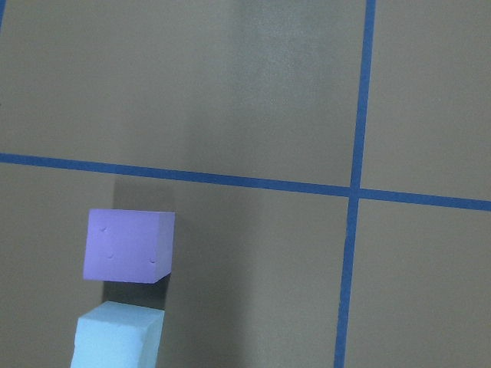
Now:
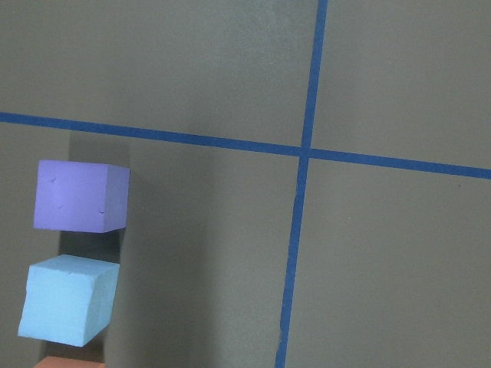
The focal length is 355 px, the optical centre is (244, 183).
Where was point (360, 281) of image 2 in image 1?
[418, 329]
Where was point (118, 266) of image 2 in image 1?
[163, 313]
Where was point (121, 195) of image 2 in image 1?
[168, 240]
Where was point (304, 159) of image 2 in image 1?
[353, 199]
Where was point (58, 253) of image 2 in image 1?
[102, 299]
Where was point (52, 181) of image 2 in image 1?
[103, 230]
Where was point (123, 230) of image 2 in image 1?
[169, 275]
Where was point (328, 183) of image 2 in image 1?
[380, 225]
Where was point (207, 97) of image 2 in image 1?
[252, 139]
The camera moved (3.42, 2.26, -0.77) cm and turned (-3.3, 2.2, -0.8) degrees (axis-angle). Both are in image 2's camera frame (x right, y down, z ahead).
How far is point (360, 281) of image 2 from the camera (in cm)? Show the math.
In image 1: (418, 329)
Lens distortion: small
With the camera's turn undone = (418, 329) rotated by (3.3, -2.2, 0.8) degrees = (396, 306)
Parallax in x = 396 - 360 = 36 px
Pixels from centre = 396 - 244 = 152 px
Depth = (focal length * move right - pixels from centre * move ahead) / parallax = (355 * 3.42 - 152 * (-0.77)) / 36 = (1214.1 - (-117.04)) / 36 = 1331.14 / 36 = 37.0 cm
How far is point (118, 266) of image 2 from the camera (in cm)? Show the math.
In image 1: (163, 313)
Lens distortion: small
With the camera's turn undone = (163, 313) rotated by (3.3, -2.2, 0.8) degrees = (149, 290)
Parallax in x = 149 - 118 = 31 px
Pixels from centre = 149 - 244 = -95 px
Depth = (focal length * move right - pixels from centre * move ahead) / parallax = (355 * 3.42 - (-95) * (-0.77)) / 31 = (1214.1 - 73.15) / 31 = 1140.95 / 31 = 36.8 cm
